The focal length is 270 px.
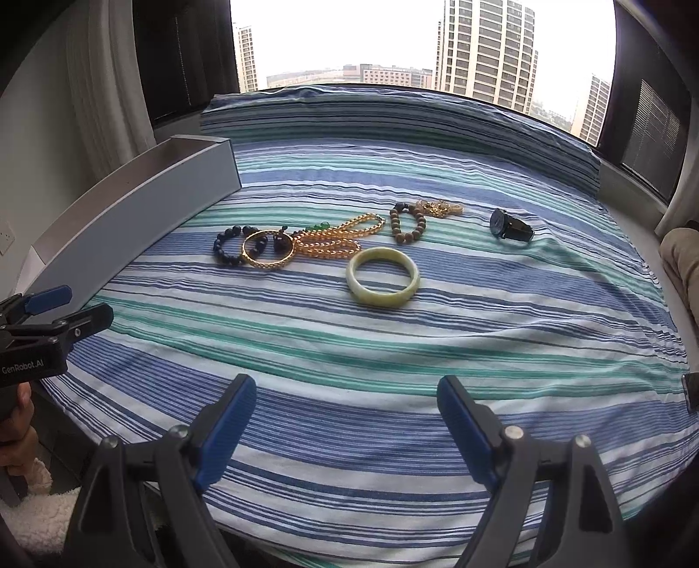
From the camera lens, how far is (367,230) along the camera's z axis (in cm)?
33.6

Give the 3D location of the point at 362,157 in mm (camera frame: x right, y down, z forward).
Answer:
(34, -297, 502)

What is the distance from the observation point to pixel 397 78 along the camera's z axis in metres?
0.589

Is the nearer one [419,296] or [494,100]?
[419,296]

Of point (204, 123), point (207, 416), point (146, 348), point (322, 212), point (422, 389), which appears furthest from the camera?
point (204, 123)

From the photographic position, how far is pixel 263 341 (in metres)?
0.243

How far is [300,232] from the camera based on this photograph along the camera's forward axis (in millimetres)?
337

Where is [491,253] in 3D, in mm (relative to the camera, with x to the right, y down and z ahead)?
(191, -62, 314)

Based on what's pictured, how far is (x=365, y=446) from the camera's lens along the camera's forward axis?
0.182 m

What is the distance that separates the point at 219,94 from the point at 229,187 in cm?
59.4

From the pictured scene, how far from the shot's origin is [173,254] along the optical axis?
1.084ft

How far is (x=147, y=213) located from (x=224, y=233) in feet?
0.481

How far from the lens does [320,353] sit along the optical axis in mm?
234

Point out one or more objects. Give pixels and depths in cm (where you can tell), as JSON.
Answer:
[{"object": "pale green jade bangle", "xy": [383, 276]}, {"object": "amber bead necklace", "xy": [337, 236]}, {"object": "brown bead bracelet", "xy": [409, 223]}, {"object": "long open grey box", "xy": [131, 210], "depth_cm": 29.0}, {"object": "gold bangle", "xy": [268, 250]}, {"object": "black bead bracelet", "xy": [230, 247]}]

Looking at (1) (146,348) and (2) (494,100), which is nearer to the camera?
(1) (146,348)

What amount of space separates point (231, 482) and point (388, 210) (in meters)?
0.379

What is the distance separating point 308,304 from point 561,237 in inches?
17.13

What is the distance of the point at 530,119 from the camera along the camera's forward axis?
51.0cm
